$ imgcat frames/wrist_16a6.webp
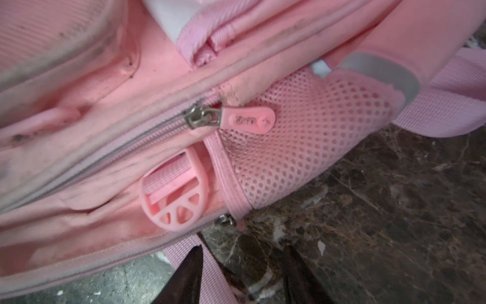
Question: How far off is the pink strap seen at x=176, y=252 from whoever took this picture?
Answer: 12.0 cm

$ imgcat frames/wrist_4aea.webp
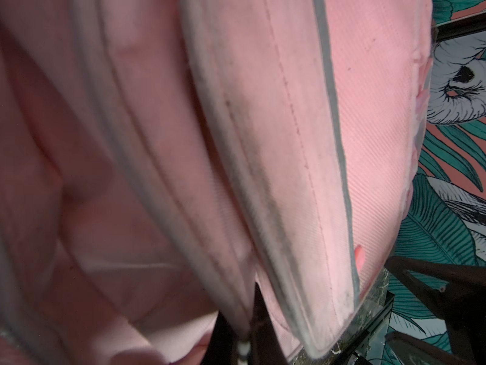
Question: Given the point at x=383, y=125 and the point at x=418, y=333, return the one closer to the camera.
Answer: the point at x=383, y=125

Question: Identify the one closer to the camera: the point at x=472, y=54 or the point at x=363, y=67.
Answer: the point at x=363, y=67

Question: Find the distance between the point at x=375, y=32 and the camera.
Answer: 9.4 cm

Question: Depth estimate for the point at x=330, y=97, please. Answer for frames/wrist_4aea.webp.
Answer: 7.0 cm

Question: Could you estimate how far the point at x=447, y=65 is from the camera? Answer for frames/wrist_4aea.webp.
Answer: 55.8 cm

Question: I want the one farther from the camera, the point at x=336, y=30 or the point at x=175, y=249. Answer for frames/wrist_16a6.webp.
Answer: the point at x=175, y=249

